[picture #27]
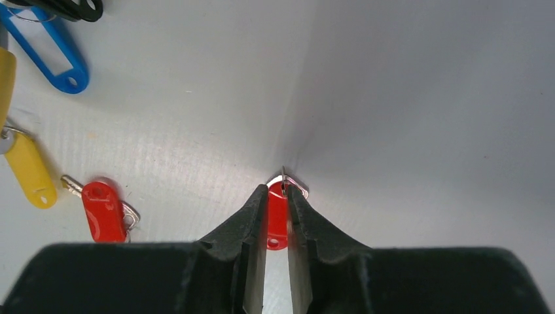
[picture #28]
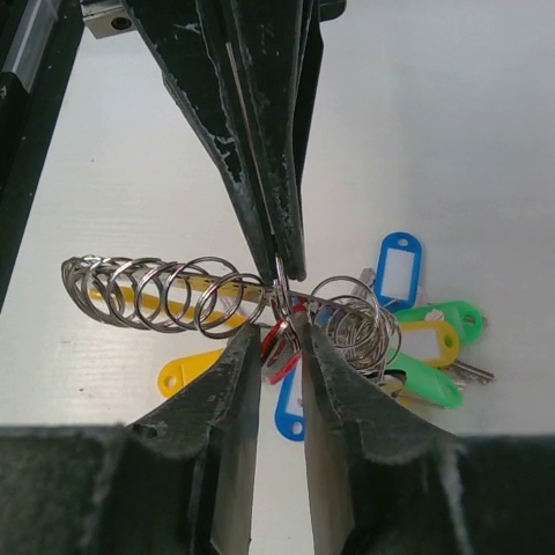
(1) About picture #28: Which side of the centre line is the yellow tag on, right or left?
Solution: right
